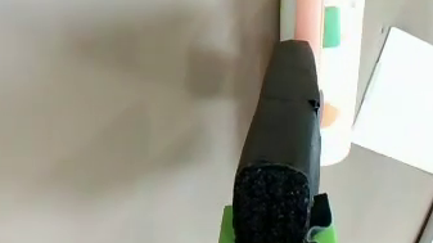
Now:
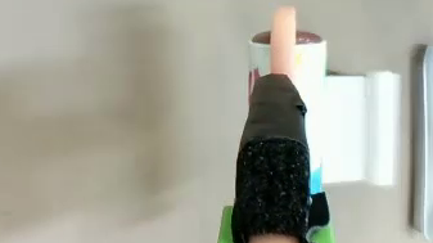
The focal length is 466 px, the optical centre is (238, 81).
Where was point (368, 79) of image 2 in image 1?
out of view
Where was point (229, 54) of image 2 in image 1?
out of view
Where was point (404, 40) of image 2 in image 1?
out of view
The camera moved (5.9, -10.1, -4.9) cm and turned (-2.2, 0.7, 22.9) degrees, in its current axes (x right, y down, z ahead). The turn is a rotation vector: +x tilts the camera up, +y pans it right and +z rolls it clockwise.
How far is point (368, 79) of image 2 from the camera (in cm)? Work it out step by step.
In image 1: out of view, so can't triangulate
Depth by eye ≈ 42.6 cm
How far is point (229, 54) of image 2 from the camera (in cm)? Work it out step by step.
In image 1: out of view, so can't triangulate
Depth by eye ≈ 36.7 cm
